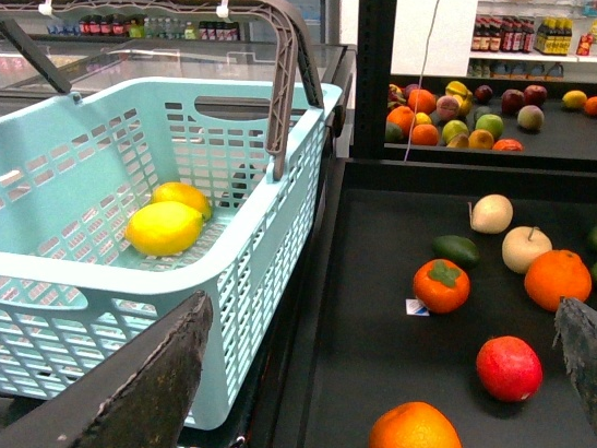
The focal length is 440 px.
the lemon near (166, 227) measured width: 0.083 m
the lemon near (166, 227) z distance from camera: 0.499 m
